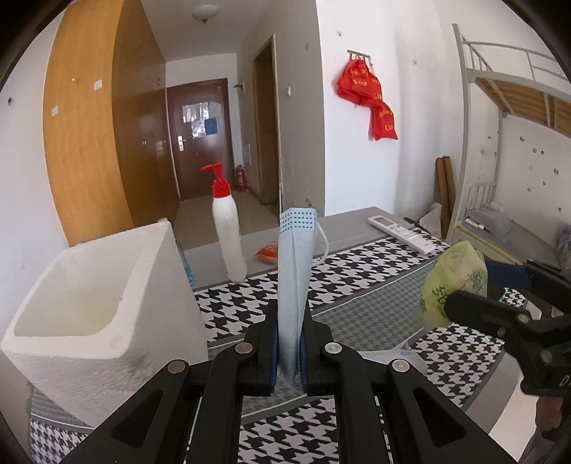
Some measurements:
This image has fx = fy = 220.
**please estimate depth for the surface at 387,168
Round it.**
Approx. 1.5 m.

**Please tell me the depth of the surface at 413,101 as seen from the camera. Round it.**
Approx. 1.3 m.

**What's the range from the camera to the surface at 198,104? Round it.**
Approx. 2.8 m.

